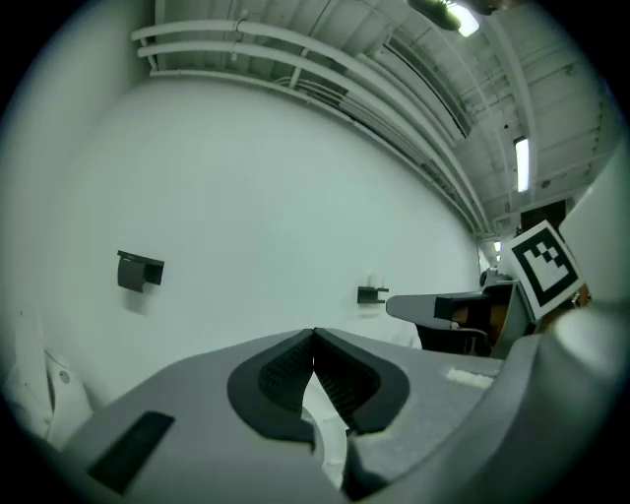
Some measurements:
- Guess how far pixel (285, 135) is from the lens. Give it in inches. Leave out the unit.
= 32.4
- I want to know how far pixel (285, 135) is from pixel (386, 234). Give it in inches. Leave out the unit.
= 38.9
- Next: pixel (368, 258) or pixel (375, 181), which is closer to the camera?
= pixel (368, 258)
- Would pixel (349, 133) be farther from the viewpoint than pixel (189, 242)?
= yes
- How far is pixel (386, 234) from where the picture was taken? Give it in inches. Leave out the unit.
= 40.8
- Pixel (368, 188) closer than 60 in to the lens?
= yes
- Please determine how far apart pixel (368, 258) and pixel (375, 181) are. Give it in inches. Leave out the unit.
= 26.6
